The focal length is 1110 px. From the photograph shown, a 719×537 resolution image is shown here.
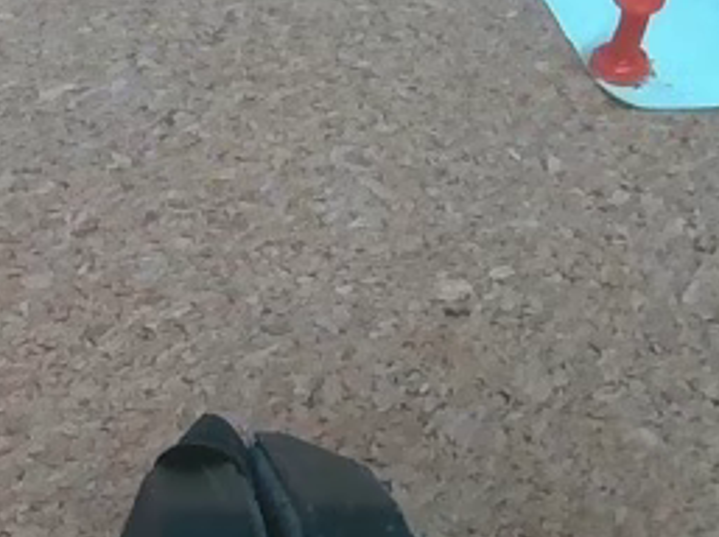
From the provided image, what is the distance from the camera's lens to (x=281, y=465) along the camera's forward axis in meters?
0.093

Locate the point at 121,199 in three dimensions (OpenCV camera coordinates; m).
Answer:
(-0.029, -0.008, 0.136)

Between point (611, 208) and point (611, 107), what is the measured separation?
24mm

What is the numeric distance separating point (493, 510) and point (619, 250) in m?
0.046

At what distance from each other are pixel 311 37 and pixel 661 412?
0.078 m

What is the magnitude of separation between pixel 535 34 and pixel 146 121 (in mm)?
65

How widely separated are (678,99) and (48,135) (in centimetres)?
9.0

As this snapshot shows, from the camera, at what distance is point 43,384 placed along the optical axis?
0.112 m

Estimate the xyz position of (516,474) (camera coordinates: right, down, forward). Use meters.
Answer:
(0.016, 0.021, 0.115)

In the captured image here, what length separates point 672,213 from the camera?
152 millimetres

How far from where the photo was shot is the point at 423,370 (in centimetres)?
12.4

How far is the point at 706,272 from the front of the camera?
0.144m

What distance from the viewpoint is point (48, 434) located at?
0.108m

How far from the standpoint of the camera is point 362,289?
0.132 meters

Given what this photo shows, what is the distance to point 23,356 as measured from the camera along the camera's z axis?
0.115 meters

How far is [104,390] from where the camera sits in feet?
0.372

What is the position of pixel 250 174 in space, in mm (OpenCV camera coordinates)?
(-14, -12, 144)
